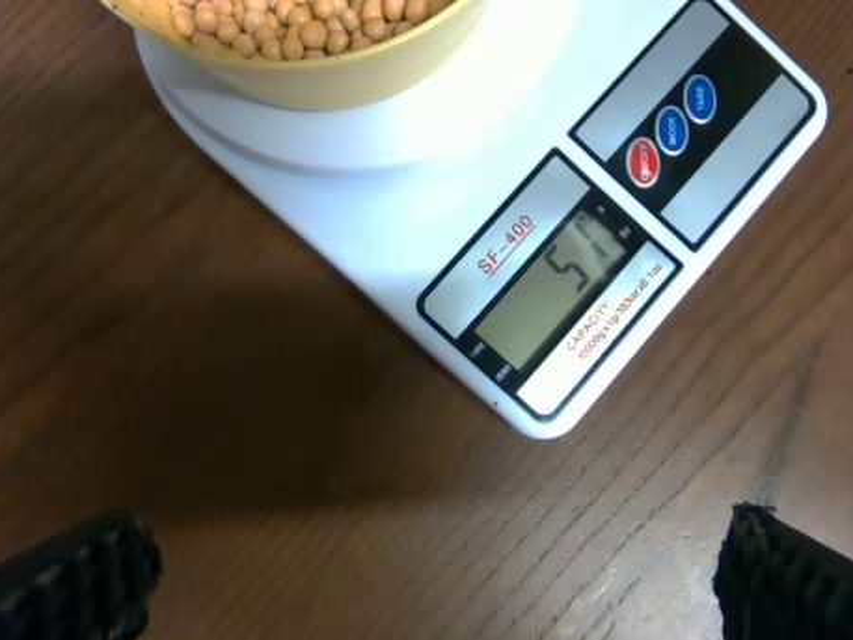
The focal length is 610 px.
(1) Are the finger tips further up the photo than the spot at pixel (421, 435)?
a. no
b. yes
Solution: a.
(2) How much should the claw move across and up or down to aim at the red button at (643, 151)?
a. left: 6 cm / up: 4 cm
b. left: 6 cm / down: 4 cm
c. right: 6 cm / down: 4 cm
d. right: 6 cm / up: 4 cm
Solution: d.
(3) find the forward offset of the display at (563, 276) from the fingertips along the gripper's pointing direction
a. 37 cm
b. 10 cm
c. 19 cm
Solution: b.
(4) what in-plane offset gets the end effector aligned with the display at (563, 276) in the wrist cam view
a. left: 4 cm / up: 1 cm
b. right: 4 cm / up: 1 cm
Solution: b.
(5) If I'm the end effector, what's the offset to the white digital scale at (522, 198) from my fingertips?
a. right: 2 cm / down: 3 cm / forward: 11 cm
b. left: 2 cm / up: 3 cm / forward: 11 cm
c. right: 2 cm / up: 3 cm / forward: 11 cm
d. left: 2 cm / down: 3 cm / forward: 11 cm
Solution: c.
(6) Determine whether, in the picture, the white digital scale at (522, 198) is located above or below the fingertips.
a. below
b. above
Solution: b.
